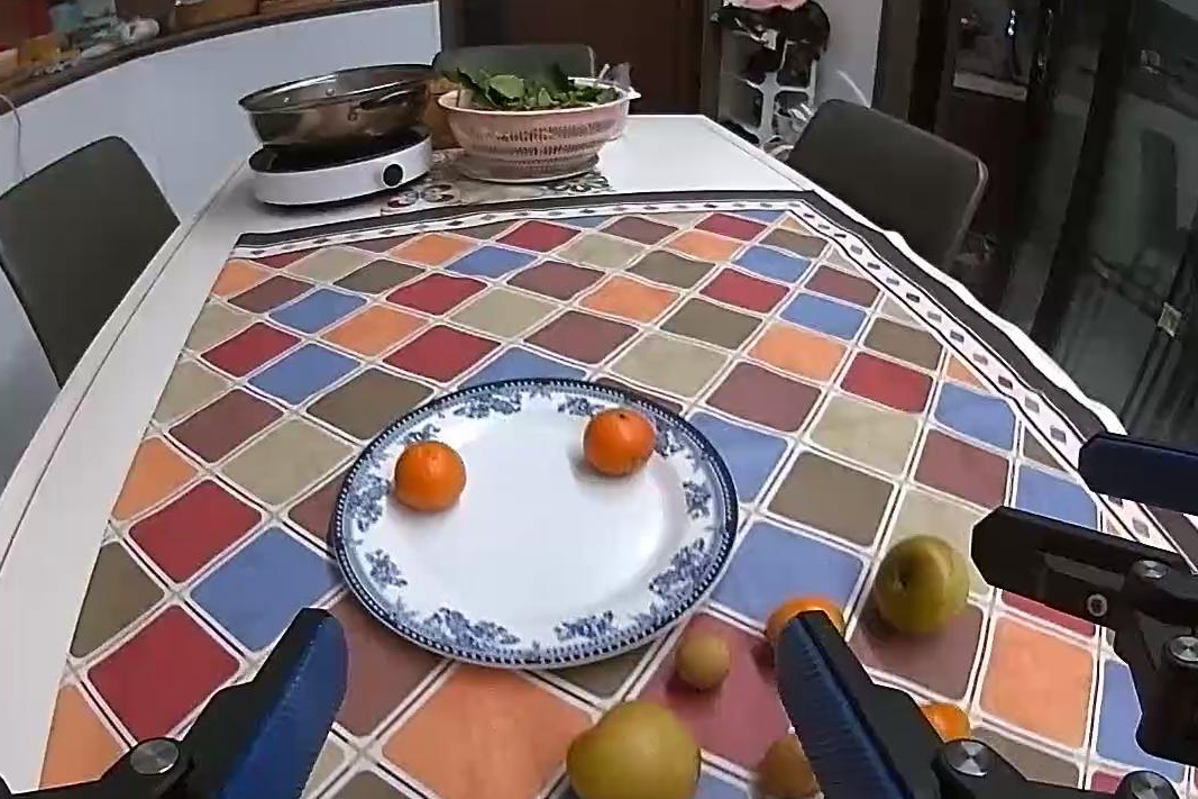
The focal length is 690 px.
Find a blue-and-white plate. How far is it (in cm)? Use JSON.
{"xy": [679, 561], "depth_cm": 34.1}
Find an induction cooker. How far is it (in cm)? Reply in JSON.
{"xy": [343, 145], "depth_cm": 77.7}
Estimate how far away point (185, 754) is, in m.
0.074
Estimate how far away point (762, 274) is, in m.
0.630
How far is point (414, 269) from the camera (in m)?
0.643
